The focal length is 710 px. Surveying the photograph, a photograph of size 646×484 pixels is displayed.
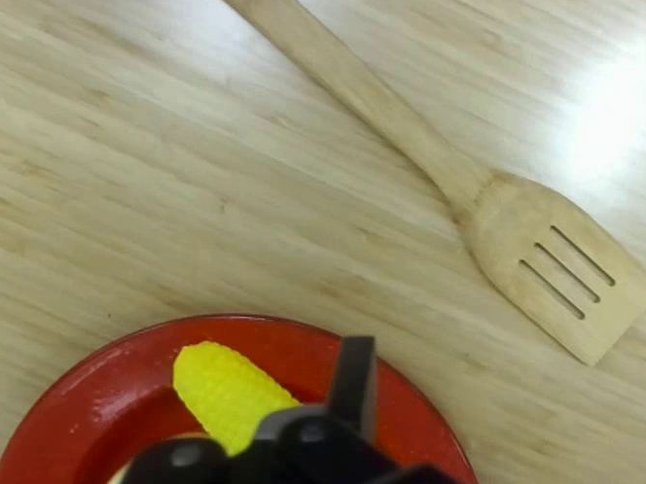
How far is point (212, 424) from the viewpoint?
0.33 metres

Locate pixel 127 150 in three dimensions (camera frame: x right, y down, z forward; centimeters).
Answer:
(-9.3, -4.4, 37.4)

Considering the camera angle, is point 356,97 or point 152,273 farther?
point 152,273

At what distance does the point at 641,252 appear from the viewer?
34.7 cm

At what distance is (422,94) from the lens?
0.35 metres

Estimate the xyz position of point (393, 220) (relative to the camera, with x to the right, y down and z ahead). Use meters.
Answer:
(0.036, -0.011, 0.360)

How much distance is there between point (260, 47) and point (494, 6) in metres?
0.12

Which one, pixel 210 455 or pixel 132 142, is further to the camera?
pixel 132 142

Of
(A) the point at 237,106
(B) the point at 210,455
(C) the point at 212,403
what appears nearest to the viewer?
(B) the point at 210,455

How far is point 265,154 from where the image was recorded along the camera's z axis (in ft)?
1.20

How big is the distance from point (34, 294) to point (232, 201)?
0.11 metres

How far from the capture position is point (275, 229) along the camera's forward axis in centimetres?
36.8

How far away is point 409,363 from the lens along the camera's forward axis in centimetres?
36.6

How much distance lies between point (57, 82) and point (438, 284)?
0.685 ft

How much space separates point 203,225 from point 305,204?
0.05 metres

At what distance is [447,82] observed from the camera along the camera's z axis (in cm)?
35.0

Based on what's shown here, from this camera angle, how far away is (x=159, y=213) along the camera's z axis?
1.229 ft
